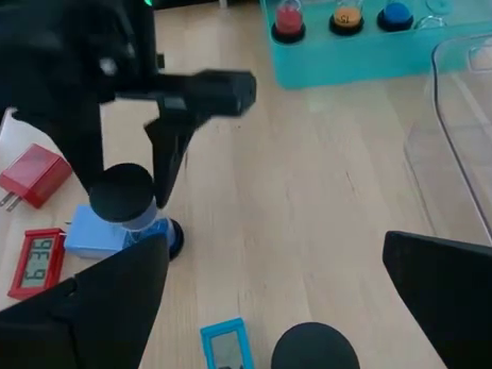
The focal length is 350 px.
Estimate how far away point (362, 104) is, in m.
0.400
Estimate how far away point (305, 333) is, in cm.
19.0
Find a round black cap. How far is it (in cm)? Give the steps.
Position in the image: (315, 357)
Endpoints: (273, 352), (354, 352)
Size in pixels = 354 − 273 = 81 px
Real size ≈ 4.3 cm
Distance = focal length × real size / size in pixels = 350 × 4.3 / 81 = 18.6 cm
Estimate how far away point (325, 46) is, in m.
0.372
